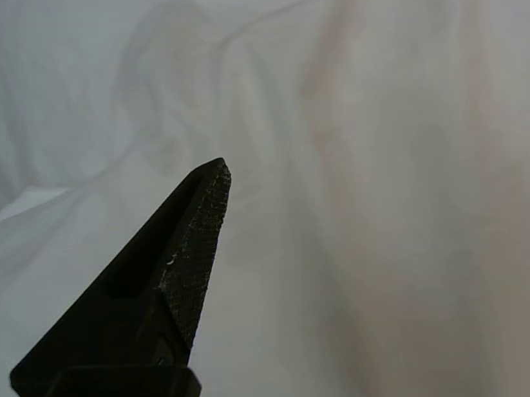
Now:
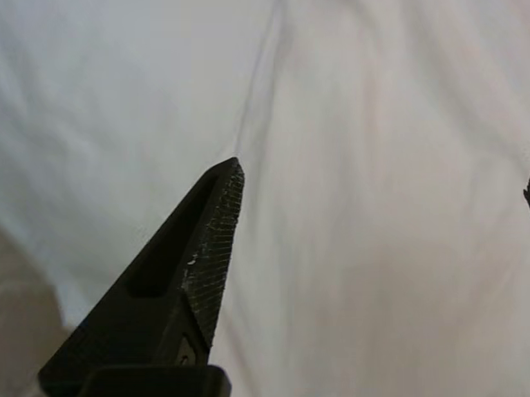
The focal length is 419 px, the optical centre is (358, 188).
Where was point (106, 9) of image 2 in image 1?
[81, 102]
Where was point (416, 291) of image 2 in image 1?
out of view
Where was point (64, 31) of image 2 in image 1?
[33, 125]
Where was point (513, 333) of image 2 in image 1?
out of view
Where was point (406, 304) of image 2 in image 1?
out of view
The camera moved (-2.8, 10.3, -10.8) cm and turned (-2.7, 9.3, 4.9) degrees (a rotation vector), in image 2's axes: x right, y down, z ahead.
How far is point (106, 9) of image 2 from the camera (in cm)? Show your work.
In image 1: (81, 102)
Lens distortion: small
Corrected for the turn = (81, 102) rotated by (2.7, -9.3, -4.9) degrees = (-42, 99)
Disparity in x = -42 - 106 = -148 px
Pixels from centre = -42 - 358 = -400 px
Depth = (focal length * move right - pixels from centre * move ahead) / disparity = (419 * (-2.8) - (-400) * (-10.8)) / (-148) = (-1173.2 - 4320) / (-148) = -5493.2 / (-148) = 37.1 cm
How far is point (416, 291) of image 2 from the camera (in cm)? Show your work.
In image 1: out of view, so can't triangulate
Estimated depth: about 30.6 cm
